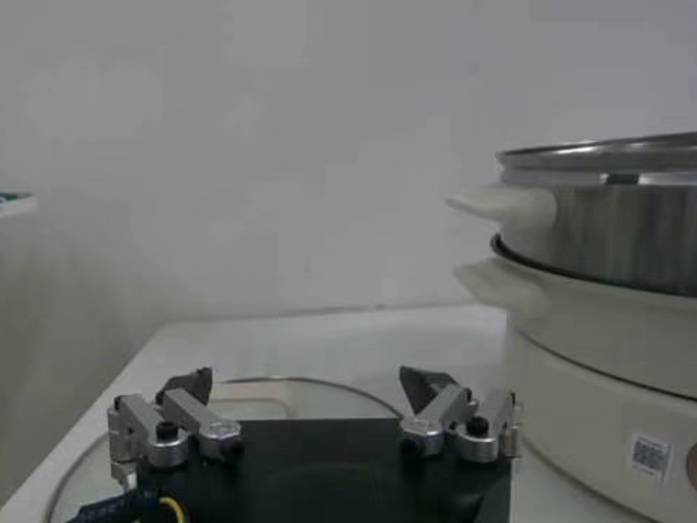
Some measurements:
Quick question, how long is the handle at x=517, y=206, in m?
Roughly 0.074 m.
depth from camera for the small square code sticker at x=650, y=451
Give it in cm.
25.0 cm or so.
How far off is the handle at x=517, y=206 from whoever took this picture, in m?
About 0.285 m from the camera.
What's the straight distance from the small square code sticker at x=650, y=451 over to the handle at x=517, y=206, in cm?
Looks like 15.1 cm.
